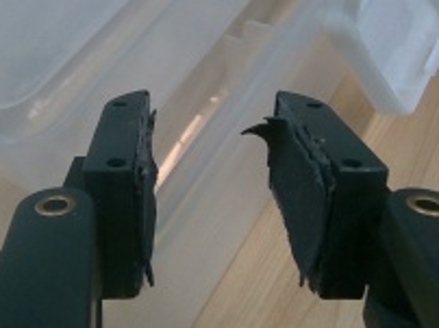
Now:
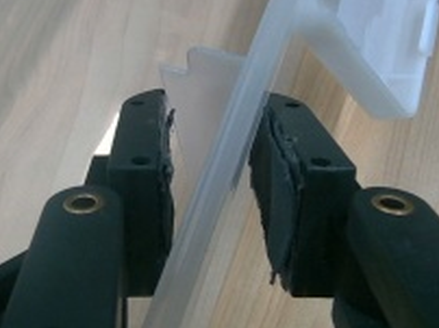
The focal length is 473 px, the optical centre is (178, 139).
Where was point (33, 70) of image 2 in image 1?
[133, 63]
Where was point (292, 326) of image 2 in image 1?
hidden
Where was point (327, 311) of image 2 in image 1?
hidden
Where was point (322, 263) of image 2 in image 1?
on the gripper
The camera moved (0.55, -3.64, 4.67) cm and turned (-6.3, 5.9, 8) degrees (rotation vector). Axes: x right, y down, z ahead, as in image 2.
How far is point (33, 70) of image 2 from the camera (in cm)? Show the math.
Same point in image 1: (133, 63)
Lens distortion: small
Corrected for the turn = (133, 63) rotated by (6.3, -5.9, -8) degrees = (67, 18)
Shift in y = 18 - 70 = -52 px
Pixels from centre = 18 - 139 = -121 px
Depth = (focal length * move down - pixels from centre * move ahead) / shift = (473 * (-3.64) - (-121) * 4.67) / (-52) = (-1721.72 - (-565.07)) / (-52) = -1156.65 / (-52) = 22.2 cm
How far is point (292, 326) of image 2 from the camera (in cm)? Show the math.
Same point in image 1: hidden, so can't triangulate
Depth by eye ≈ 15.7 cm
